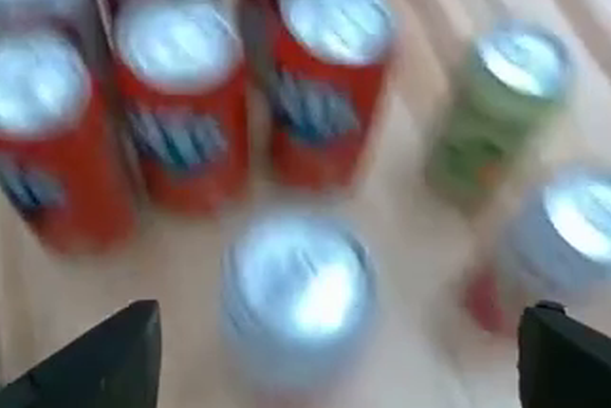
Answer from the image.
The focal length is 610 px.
**Question:** The green can at <515, 74> or the red can at <181, 71>: which is farther from the fingertips of the gripper?
**Answer:** green can

**Question:** Direction to move the silver-topped can at <577, 232> so it's aligned with the gripper (right/left, image frame)?
**Answer:** left

**Question:** With respect to the silver-topped can at <577, 232>, does the red can at <181, 71> appear down or up in the frame?
**Answer:** up

**Question:** Picture the gripper moving 29 cm forward the way it points: would its fingertips end up past the silver-topped can at <577, 232>?
**Answer:** Yes.

